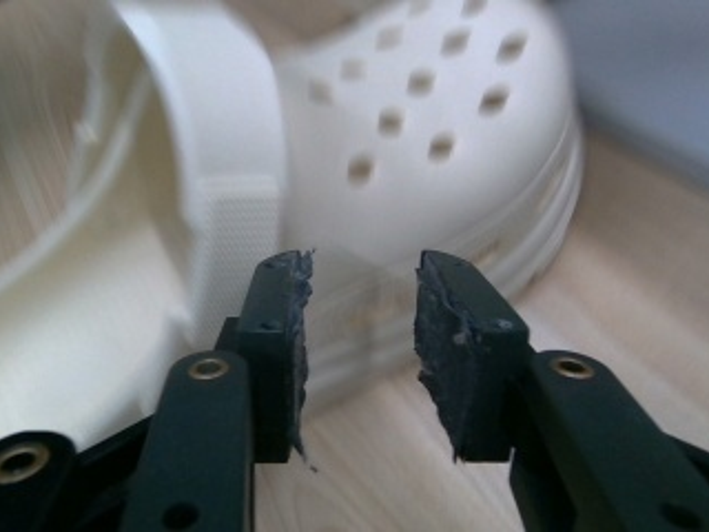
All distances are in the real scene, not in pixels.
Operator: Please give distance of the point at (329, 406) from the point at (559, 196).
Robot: around 4.5 inches
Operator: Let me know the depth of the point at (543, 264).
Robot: around 7.0 inches
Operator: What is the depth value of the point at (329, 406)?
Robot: around 6.5 inches
